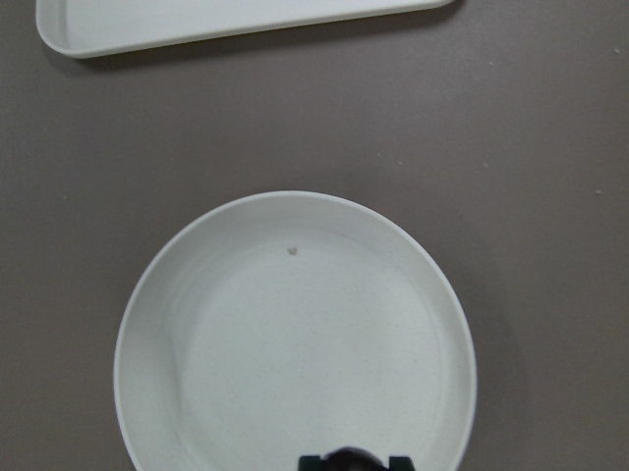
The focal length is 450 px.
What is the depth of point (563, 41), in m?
0.293
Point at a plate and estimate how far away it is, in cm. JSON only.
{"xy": [291, 329], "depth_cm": 27.6}
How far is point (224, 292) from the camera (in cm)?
28.3
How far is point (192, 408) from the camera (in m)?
0.274
